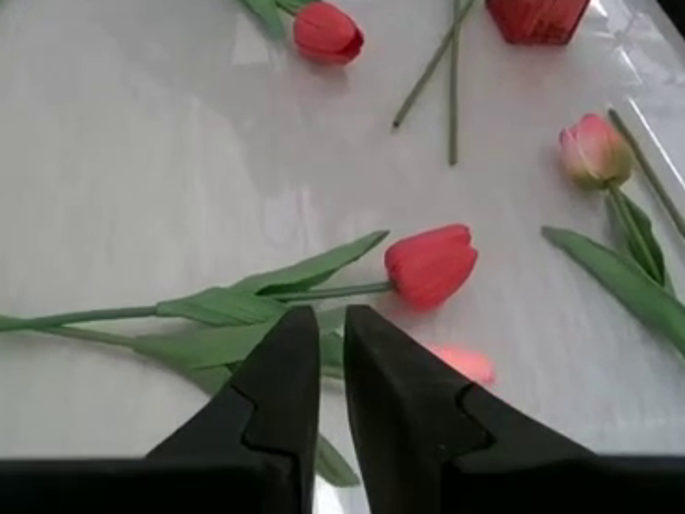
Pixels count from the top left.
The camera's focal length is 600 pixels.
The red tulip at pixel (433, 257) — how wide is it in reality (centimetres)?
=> Close to 4.3 cm.
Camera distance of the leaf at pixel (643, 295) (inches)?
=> About 12.3 in from the camera.
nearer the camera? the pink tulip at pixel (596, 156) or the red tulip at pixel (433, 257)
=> The closer one is the red tulip.
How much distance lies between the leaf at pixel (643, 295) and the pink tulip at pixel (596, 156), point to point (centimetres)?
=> I'd say 8.4 cm.
